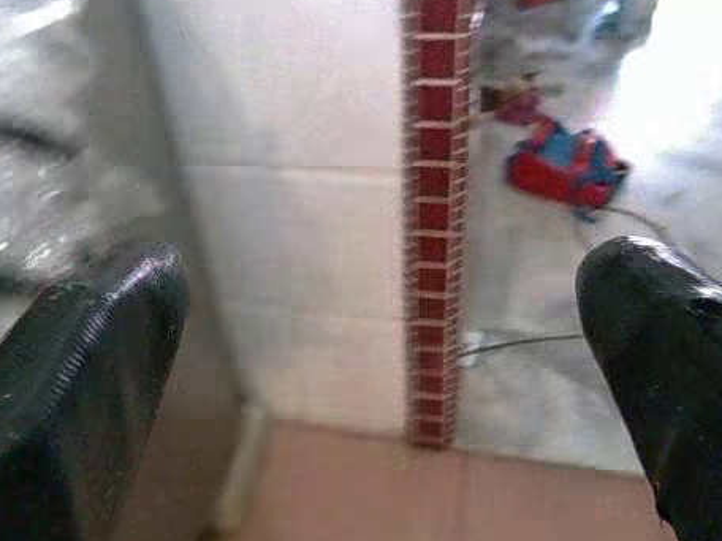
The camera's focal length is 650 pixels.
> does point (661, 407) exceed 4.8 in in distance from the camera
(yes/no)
no
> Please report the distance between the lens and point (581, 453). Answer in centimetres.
approx. 105.2 cm
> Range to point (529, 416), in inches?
approx. 43.6 in
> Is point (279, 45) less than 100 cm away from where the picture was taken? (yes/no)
yes
